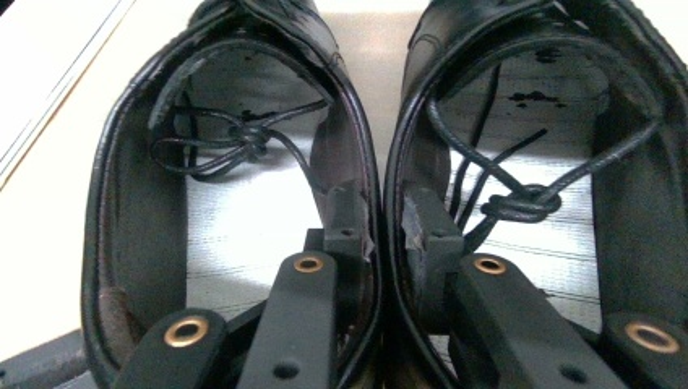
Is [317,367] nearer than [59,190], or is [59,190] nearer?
[317,367]

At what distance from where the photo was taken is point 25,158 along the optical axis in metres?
0.284

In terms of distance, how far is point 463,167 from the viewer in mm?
185

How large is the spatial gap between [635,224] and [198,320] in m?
0.168

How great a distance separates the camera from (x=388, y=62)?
25.3cm

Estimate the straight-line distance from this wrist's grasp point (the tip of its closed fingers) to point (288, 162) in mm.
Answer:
116

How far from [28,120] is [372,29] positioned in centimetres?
30.2

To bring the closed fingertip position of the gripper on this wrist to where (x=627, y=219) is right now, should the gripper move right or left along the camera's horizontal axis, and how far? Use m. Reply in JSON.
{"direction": "right", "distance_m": 0.114}

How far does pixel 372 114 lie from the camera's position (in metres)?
0.235

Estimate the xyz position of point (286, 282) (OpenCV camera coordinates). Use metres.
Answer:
(-0.011, 0.017, 0.068)

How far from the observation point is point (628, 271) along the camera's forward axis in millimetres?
147

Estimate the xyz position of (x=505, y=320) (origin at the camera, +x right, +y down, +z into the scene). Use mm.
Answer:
(26, 20, 57)

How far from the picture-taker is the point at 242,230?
0.686ft

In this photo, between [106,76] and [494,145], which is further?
[106,76]

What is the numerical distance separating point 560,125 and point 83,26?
1.424ft

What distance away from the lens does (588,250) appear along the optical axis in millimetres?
174

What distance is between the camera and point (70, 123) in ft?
0.959

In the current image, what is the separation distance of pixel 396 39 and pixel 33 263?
0.978 feet

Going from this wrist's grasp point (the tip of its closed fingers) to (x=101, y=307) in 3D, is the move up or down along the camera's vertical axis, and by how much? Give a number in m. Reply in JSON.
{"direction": "down", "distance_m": 0.024}

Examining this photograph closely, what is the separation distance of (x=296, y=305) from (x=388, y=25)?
0.850 ft

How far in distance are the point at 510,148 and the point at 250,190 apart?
5.99 inches

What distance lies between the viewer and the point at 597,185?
0.570ft

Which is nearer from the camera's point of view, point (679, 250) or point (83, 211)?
point (679, 250)

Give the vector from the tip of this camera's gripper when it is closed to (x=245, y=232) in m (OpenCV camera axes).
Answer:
(-0.066, 0.016, 0.096)

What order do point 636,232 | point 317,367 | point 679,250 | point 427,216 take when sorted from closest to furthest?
point 317,367 < point 427,216 < point 679,250 < point 636,232

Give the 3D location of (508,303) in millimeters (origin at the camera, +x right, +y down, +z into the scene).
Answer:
(29, 19, 61)

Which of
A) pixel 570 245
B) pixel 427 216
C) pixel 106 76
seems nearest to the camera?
pixel 427 216
